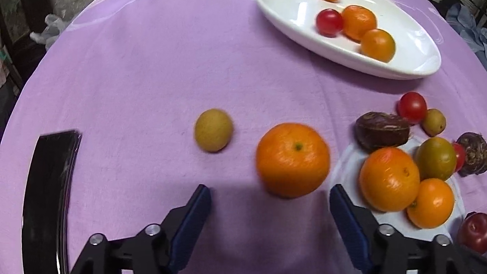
<question>Estimate the loose orange mandarin at <293, 159>'s real width, not how big it looks in the image. In mm, please.</question>
<answer>43 mm.</answer>
<question>When you look at this photo, can you tell me which of the two, the cherry tomato at <329, 22> or the purple tablecloth at <143, 74>, is positioned farther away from the camera that took it?</question>
<answer>The cherry tomato.</answer>
<question>What's the camera's distance to the loose orange mandarin at <293, 159> in mm?</question>
<answer>108 mm.</answer>
